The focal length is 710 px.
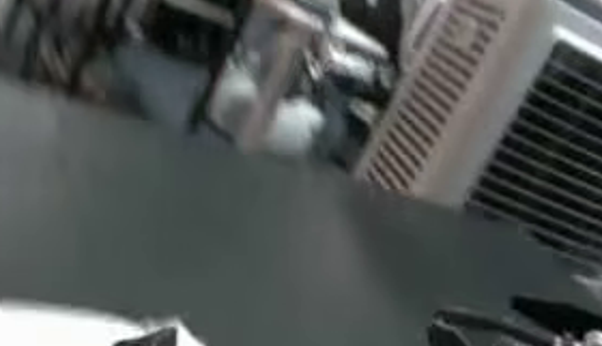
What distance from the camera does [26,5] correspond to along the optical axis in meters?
3.324

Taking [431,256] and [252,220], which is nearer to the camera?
[252,220]

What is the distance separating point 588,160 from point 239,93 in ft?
5.721

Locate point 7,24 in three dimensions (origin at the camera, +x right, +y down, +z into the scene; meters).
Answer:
(-1.297, -0.654, 3.071)

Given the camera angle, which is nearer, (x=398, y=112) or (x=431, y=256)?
(x=431, y=256)

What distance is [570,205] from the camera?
1539mm

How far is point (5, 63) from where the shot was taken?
8.909 feet

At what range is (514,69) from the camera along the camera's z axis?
4.564ft

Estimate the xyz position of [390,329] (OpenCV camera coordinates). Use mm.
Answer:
(67, 118, 536)

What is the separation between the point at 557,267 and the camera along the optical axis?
2.883ft

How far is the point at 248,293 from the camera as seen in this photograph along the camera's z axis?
0.485 meters

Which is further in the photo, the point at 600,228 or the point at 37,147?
the point at 600,228

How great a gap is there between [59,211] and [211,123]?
2.610 metres

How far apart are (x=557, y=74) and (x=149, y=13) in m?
3.036

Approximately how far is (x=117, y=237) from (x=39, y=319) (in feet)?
0.362

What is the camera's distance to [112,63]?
10.740ft

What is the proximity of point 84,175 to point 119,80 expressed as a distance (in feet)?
8.914

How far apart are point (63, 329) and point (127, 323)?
0.041 meters

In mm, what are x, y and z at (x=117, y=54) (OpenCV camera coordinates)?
(-902, -578, 3433)

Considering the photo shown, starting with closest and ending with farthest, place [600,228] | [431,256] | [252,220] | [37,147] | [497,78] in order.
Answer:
[37,147]
[252,220]
[431,256]
[497,78]
[600,228]

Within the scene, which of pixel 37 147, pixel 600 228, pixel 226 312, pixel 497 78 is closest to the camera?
pixel 226 312

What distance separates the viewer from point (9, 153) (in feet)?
1.605

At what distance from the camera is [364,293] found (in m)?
0.570
